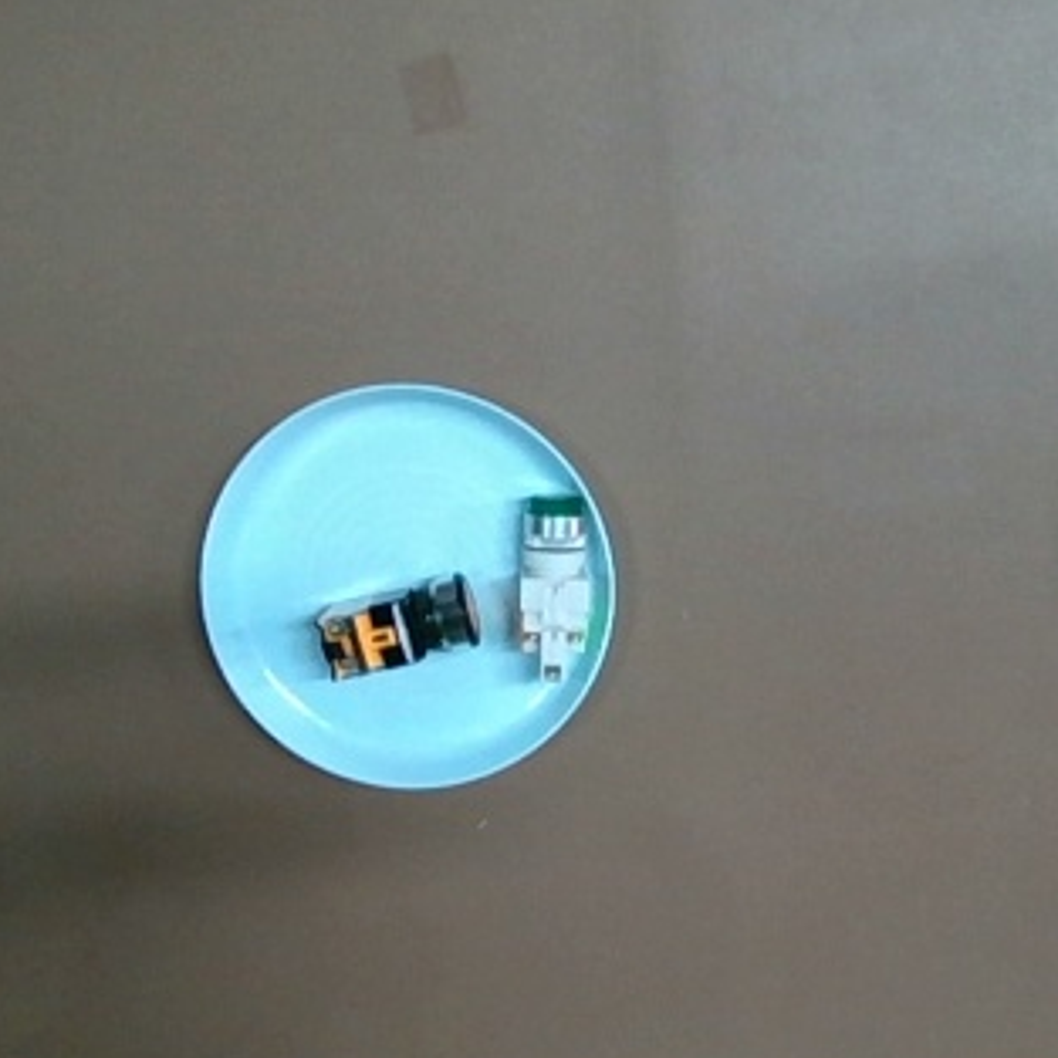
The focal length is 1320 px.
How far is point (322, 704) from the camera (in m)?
0.613
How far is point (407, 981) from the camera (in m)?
0.651
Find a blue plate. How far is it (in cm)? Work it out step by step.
Position in the image: (383, 488)
Endpoints: (407, 387), (407, 785)
Size in the image = 785 − 387 = 398 px
Physical size ≈ 18.3 cm
Depth = focal length × physical size ÷ size in the image = 1320 × 18.3 ÷ 398 = 60.7 cm
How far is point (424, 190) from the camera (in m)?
0.565
